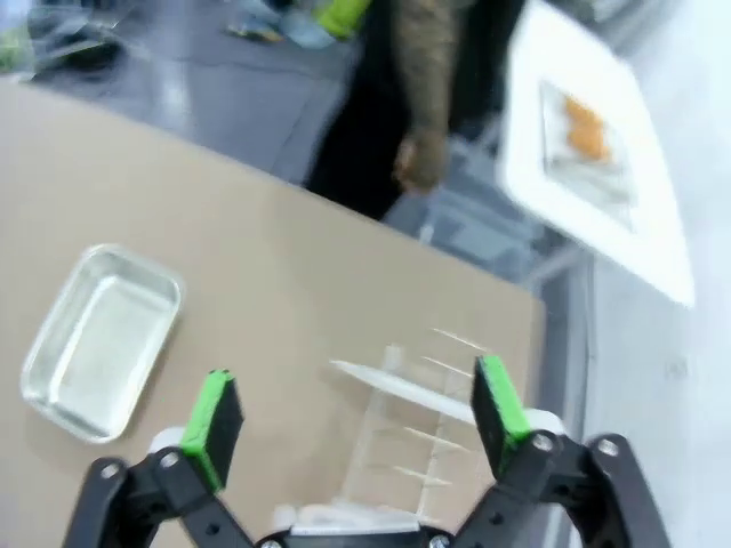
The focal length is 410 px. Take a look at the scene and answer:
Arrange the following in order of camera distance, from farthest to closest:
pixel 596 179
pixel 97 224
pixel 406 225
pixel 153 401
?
pixel 406 225
pixel 596 179
pixel 97 224
pixel 153 401

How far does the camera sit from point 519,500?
2.84 inches

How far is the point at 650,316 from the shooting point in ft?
4.62

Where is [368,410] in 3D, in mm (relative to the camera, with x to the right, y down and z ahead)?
(3, 144, 454)

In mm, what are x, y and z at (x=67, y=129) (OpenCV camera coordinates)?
(-436, -225, 468)

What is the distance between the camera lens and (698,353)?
1.09 m

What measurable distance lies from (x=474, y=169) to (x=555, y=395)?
3.634 feet

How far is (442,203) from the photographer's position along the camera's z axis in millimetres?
1669

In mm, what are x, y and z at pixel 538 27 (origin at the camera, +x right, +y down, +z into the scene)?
(571, -840, 1104)

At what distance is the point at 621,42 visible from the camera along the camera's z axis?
2074 millimetres

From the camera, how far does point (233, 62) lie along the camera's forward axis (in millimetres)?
1792

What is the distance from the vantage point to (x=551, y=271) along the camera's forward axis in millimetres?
969

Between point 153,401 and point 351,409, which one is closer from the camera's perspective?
point 153,401

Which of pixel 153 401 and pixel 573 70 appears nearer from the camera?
pixel 153 401

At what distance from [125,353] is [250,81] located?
174.1cm

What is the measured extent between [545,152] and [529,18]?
29.23 inches

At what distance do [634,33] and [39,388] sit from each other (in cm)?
315.8

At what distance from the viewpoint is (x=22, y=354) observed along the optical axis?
0.35 meters

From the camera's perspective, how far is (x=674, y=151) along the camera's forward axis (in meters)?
1.49

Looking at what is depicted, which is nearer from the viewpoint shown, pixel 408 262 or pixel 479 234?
pixel 408 262

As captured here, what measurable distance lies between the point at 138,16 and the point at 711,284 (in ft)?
9.97

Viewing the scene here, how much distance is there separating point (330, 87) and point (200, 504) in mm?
2095

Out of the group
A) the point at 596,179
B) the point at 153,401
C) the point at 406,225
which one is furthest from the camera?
the point at 406,225
